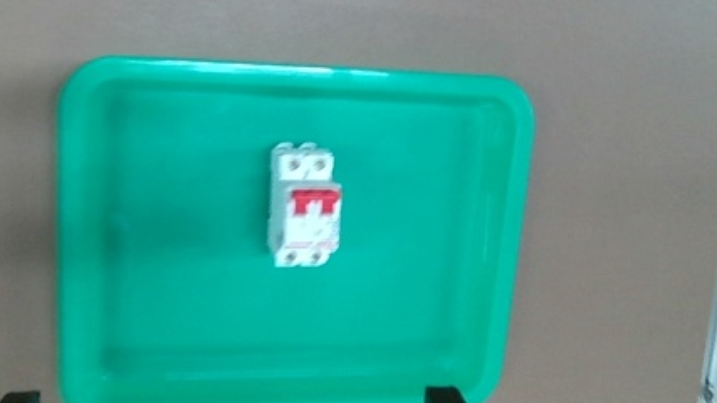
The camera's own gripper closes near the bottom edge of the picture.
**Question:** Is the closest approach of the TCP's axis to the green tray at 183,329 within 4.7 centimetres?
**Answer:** No.

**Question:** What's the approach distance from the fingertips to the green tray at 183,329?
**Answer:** ~30.9 centimetres.

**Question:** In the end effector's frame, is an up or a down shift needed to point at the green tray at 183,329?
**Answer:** Down.

